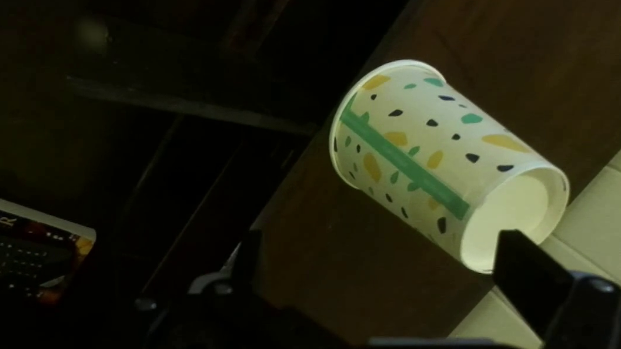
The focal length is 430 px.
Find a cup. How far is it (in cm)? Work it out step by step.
Location: (423, 151)
Edges: (402, 220), (488, 114)
Apparent size = sqrt((488 - 402)**2 + (220 - 114)**2) = 136 px
Physical size ~ 6.6 cm
Distance from the camera = focal length * physical size / apparent size = 430 * 6.6 / 136 = 20.9 cm
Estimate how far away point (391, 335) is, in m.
0.398
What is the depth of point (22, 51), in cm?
40.2
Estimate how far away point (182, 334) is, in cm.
10.4
